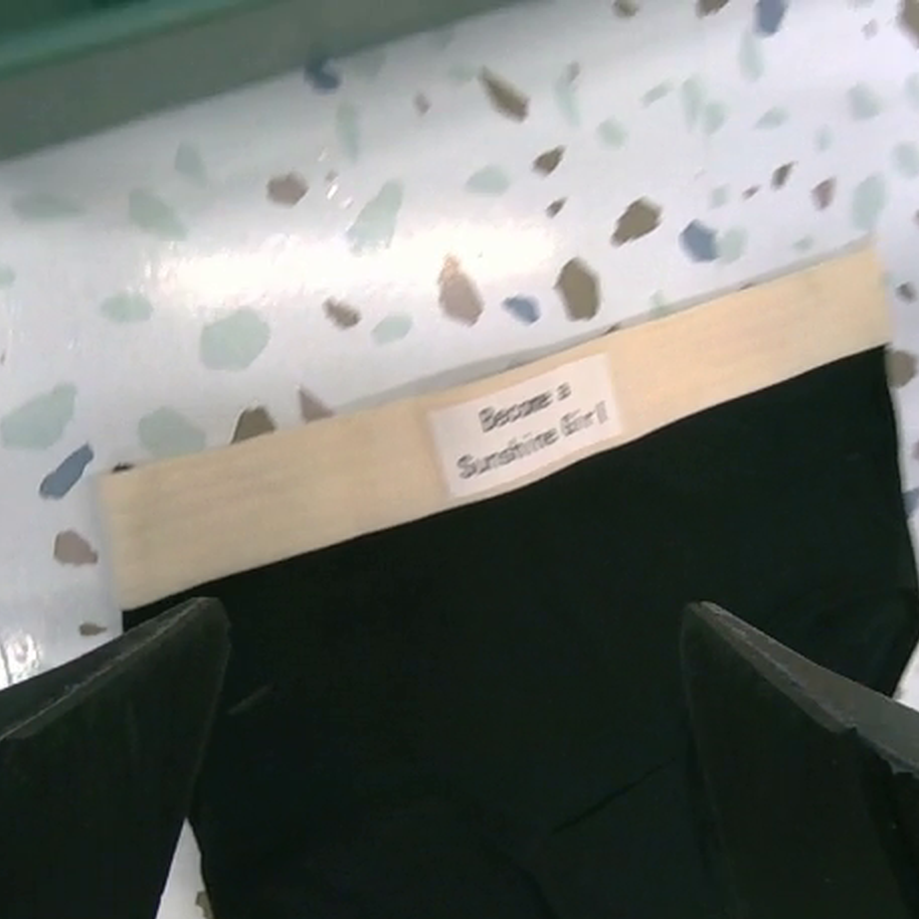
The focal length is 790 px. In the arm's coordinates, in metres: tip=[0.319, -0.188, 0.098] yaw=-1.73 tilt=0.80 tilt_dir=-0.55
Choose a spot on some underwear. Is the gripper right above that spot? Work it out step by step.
Underwear: at (449, 775)
Spot straight below the gripper: (355, 542)
Error right in the picture ≈ 0.029 m
Error up in the picture ≈ -0.077 m
Picture right, in the arm's axes = (cos(yaw), sin(yaw)) = (cos(-1.73), sin(-1.73)) = (-0.159, -0.987)
Picture up, in the arm's axes = (-sin(yaw), cos(yaw)) = (0.987, -0.159)
Move = error right * picture right + error up * picture up = 0.029 * (-0.159, -0.987) + (-0.077) * (0.987, -0.159) = (-0.081, -0.016) m
Goal = tip + move = (0.319, -0.188) + (-0.081, -0.016) = (0.238, -0.204) m
Distance to move = sqrt((-0.081)^2 + (-0.016)^2) = 0.083 m
Lined up (within 0.02 m)? 0.083 >= 0.02, so no
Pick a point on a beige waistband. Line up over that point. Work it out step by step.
Beige waistband: at (190, 521)
Spot straight below the gripper: (355, 542)
Error right in the picture ≈ -0.045 m
Error up in the picture ≈ 0.008 m
Picture right, in the arm's axes = (cos(yaw), sin(yaw)) = (cos(-1.73), sin(-1.73)) = (-0.159, -0.987)
Picture up, in the arm's axes = (-sin(yaw), cos(yaw)) = (0.987, -0.159)
Move = error right * picture right + error up * picture up = -0.045 * (-0.159, -0.987) + 0.008 * (0.987, -0.159) = (0.015, 0.043) m
Goal = tip + move = (0.319, -0.188) + (0.015, 0.043) = (0.334, -0.145) m
Distance to move = sqrt(0.015^2 + 0.043^2) = 0.046 m
Lined up to begin with (within 0.02 m)? 0.046 >= 0.02, so no
